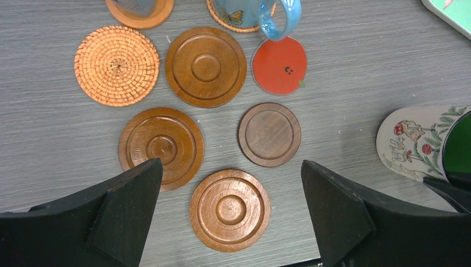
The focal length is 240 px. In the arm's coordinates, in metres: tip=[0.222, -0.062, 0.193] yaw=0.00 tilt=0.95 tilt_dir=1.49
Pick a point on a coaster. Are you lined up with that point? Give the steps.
Coaster: pixel (229, 203)
Spot straight below the gripper: (217, 157)
Gap right in the picture ≈ 0.016 m
Gap up in the picture ≈ -0.061 m
Picture right, in the arm's axes = (cos(yaw), sin(yaw)) = (cos(0.00), sin(0.00)) = (1.000, 0.000)
Picture up, in the arm's axes = (-sin(yaw), cos(yaw)) = (0.000, 1.000)
Move = gap right * picture right + gap up * picture up = 0.016 * (1.000, 0.000) + (-0.061) * (0.000, 1.000) = (0.016, -0.061) m
New position = tip + move = (0.222, -0.062) + (0.016, -0.061) = (0.238, -0.123) m
Distance to move = sqrt(0.016^2 + (-0.061)^2) = 0.063 m
Lined up (within 0.02 m)? 0.063 >= 0.02, so no
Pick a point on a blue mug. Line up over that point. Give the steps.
Blue mug: pixel (242, 13)
Spot straight below the gripper: (217, 157)
Gap right in the picture ≈ 0.029 m
Gap up in the picture ≈ 0.176 m
Picture right, in the arm's axes = (cos(yaw), sin(yaw)) = (cos(0.00), sin(0.00)) = (1.000, 0.000)
Picture up, in the arm's axes = (-sin(yaw), cos(yaw)) = (0.000, 1.000)
Move = gap right * picture right + gap up * picture up = 0.029 * (1.000, 0.000) + 0.176 * (0.000, 1.000) = (0.029, 0.176) m
New position = tip + move = (0.222, -0.062) + (0.029, 0.176) = (0.251, 0.114) m
Distance to move = sqrt(0.029^2 + 0.176^2) = 0.178 m
Lined up to begin with (within 0.02 m)? 0.178 >= 0.02, so no
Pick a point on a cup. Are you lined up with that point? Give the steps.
Cup: pixel (424, 133)
Spot straight below the gripper: (217, 157)
Gap right in the picture ≈ 0.234 m
Gap up in the picture ≈ 0.028 m
Picture right, in the arm's axes = (cos(yaw), sin(yaw)) = (cos(0.00), sin(0.00)) = (1.000, 0.000)
Picture up, in the arm's axes = (-sin(yaw), cos(yaw)) = (0.000, 1.000)
Move = gap right * picture right + gap up * picture up = 0.234 * (1.000, 0.000) + 0.028 * (0.000, 1.000) = (0.234, 0.028) m
New position = tip + move = (0.222, -0.062) + (0.234, 0.028) = (0.456, -0.034) m
Distance to move = sqrt(0.234^2 + 0.028^2) = 0.236 m
Lined up (within 0.02 m)? 0.236 >= 0.02, so no
